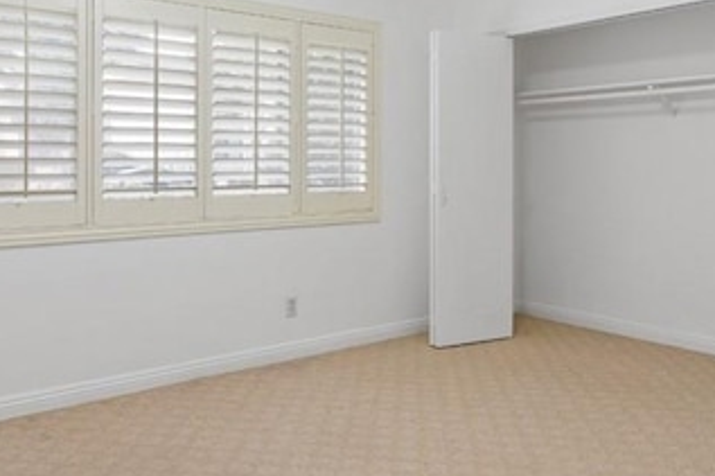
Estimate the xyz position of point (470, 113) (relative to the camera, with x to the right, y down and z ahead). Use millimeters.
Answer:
(712, -793, 4841)

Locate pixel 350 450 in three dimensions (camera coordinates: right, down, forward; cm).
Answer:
(-3, 85, 319)

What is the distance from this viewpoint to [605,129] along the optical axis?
17.2 feet

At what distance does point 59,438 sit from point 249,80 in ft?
6.85

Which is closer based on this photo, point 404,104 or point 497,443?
point 497,443

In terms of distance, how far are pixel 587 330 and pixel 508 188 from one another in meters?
1.15

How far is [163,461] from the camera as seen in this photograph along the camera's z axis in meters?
3.05

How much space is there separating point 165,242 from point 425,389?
1537 millimetres

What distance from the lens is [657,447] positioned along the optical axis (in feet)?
10.6

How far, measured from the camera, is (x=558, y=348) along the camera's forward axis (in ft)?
16.0

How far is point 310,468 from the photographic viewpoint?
301 cm

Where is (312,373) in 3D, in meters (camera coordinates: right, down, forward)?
(-0.25, 0.73, 4.28)

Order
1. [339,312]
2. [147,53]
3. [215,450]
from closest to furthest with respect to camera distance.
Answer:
[215,450], [147,53], [339,312]

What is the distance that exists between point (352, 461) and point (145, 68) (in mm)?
2151

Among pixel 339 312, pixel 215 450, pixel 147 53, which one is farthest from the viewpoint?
pixel 339 312

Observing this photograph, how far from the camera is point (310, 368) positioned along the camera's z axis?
437 centimetres

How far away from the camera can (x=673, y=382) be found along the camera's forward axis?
4.16 m

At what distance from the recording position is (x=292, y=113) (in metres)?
4.48

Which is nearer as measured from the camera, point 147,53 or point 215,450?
point 215,450

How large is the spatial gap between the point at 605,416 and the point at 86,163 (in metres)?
2.70

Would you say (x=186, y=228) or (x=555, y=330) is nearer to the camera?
(x=186, y=228)

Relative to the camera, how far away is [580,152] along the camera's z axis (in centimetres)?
539

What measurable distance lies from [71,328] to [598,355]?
3.01m
